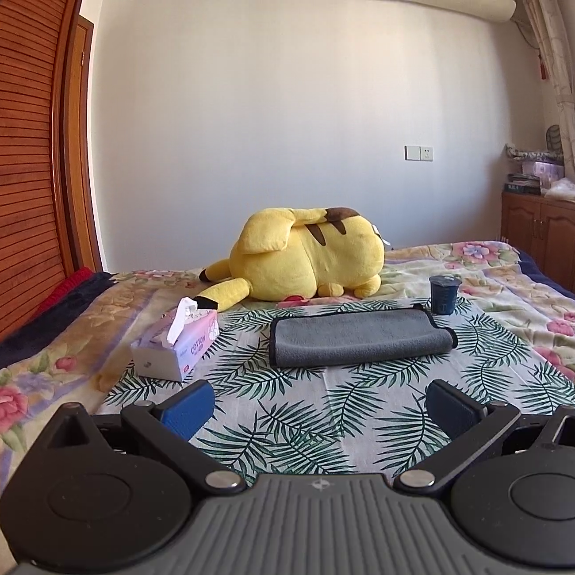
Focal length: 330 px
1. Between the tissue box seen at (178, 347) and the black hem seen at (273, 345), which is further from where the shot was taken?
the black hem
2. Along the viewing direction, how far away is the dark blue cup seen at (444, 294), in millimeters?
~617 millimeters
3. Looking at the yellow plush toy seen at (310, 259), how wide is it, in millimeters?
~215 millimeters
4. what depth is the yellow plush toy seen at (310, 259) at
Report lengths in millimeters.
~776 millimeters
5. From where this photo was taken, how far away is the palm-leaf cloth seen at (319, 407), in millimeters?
~385 millimeters
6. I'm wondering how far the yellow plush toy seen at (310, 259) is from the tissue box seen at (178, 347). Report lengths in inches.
~16.7 inches
